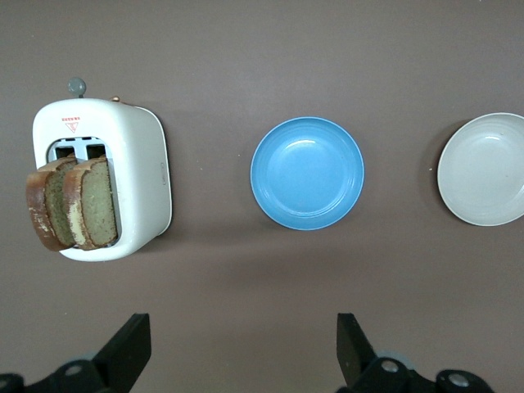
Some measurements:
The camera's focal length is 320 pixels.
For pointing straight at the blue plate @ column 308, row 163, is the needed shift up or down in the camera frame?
up

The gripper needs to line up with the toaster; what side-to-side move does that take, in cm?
left by 22.1 centimetres

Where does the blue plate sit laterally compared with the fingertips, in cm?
right by 8.8 centimetres

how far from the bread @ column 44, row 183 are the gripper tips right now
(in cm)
31.9 centimetres

